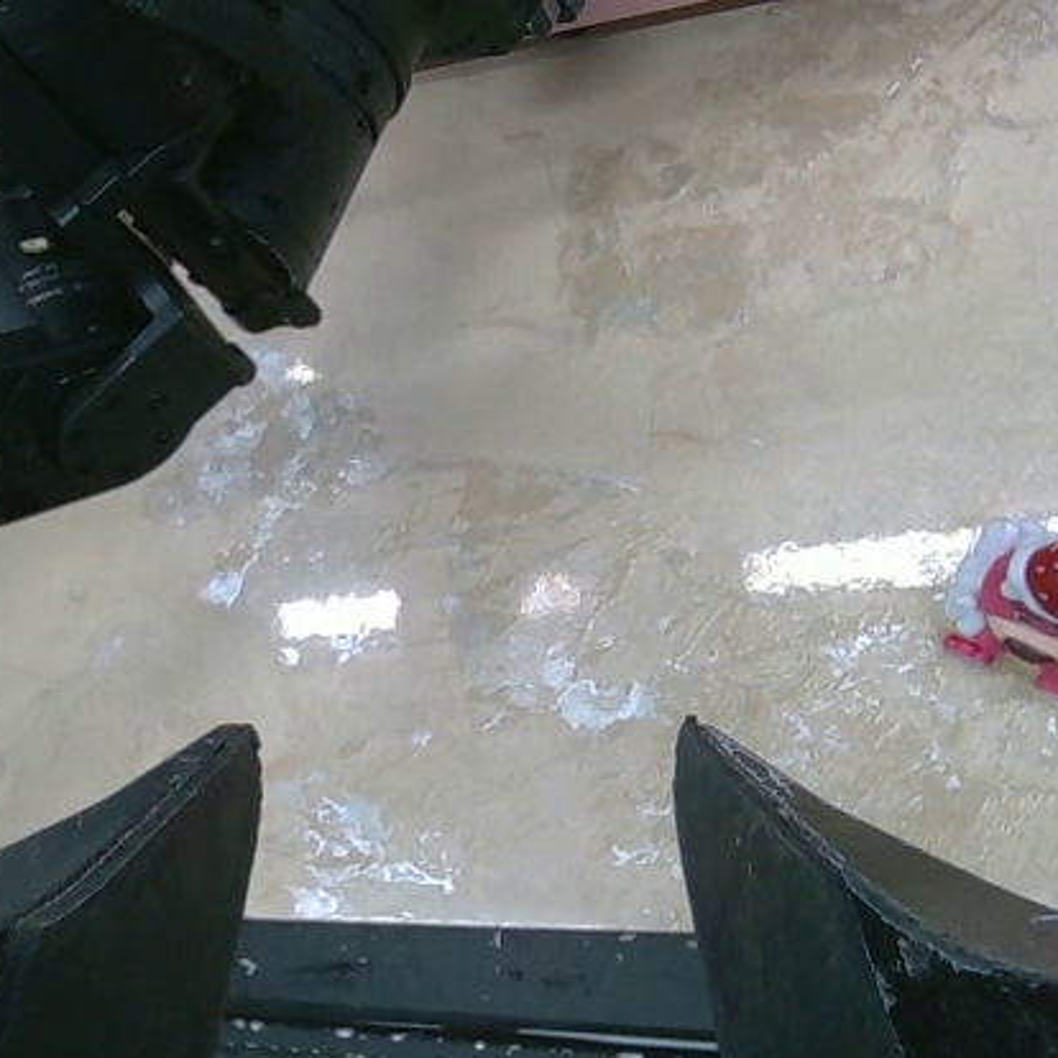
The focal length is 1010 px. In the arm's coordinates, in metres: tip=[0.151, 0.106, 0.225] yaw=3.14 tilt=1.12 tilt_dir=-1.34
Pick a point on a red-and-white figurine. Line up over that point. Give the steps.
Red-and-white figurine: pixel (1056, 601)
Where the gripper would land: (743, 788)
Error right in the picture ≈ 0.092 m
Error up in the picture ≈ 0.043 m
Picture right, in the arm's axes = (cos(yaw), sin(yaw)) = (cos(3.14), sin(3.14)) = (-1.000, 0.002)
Picture up, in the arm's axes = (-sin(yaw), cos(yaw)) = (-0.002, -1.000)
Move = error right × picture right + error up × picture up = 0.092 × (-1.000, 0.002) + 0.043 × (-0.002, -1.000) = (-0.092, -0.043) m
Target = tip + move = (0.151, 0.106) + (-0.092, -0.043) = (0.059, 0.063) m
Length of the move = √((-0.092)² + (-0.043)²) = 0.102 m
Already lined up (within 0.02 m)? 0.102 ≥ 0.02, so no
